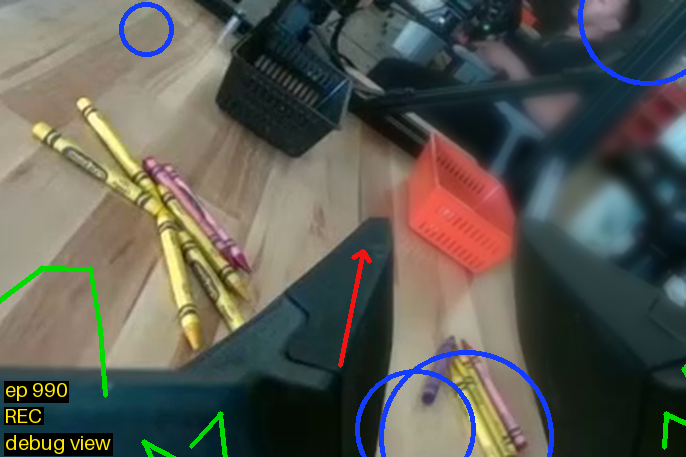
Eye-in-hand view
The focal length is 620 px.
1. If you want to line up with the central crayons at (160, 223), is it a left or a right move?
left
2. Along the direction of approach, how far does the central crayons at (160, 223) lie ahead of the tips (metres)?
approximately 0.234 m
